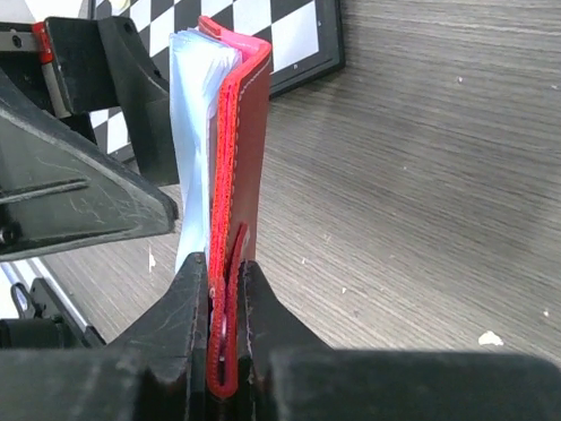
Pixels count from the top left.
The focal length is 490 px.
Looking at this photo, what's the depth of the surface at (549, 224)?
9.0 in.
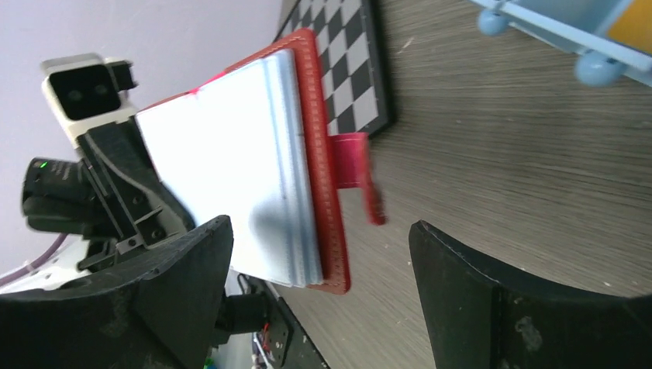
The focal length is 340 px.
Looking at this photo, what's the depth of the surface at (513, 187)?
9.0 in.
